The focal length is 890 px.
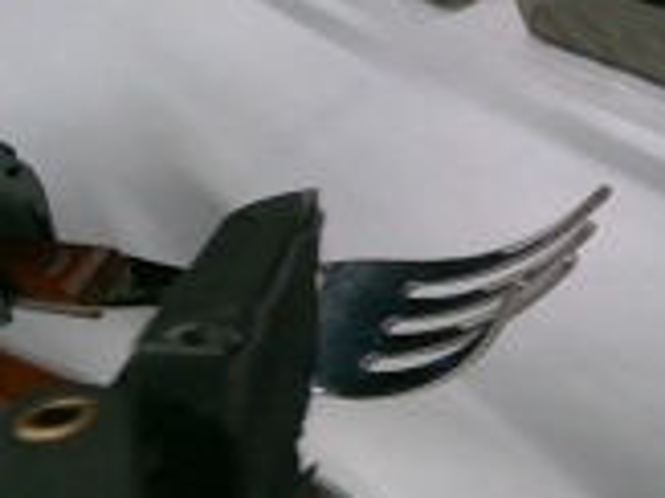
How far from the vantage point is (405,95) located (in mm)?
274

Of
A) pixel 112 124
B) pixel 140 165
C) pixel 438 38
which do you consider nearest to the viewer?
pixel 438 38

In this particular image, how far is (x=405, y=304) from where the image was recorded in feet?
0.715

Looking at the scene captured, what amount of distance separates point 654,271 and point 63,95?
10.71 inches

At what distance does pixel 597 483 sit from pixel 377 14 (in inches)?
7.80

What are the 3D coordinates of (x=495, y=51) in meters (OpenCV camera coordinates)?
(0.051, -0.062, 0.269)

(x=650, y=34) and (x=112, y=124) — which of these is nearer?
(x=650, y=34)

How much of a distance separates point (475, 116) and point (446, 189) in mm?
29

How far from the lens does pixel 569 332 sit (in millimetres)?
192

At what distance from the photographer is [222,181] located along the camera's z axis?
29.1 centimetres

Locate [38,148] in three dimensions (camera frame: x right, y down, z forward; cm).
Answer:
(-11.3, -4.0, 36.0)

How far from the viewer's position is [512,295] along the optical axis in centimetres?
20.6

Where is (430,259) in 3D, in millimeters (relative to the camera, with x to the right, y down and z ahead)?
(25, 2, 226)

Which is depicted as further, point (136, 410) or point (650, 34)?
point (650, 34)

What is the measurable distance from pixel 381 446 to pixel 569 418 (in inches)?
1.66

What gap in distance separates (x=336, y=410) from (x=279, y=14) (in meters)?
0.189

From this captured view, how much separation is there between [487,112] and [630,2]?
0.057 metres

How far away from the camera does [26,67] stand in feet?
1.375

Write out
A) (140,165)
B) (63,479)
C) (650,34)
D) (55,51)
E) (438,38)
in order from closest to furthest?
(63,479) → (650,34) → (438,38) → (140,165) → (55,51)

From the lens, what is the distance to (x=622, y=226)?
0.667 ft

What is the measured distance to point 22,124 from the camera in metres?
0.381

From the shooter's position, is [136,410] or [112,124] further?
[112,124]

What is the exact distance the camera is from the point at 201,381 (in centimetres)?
7.2
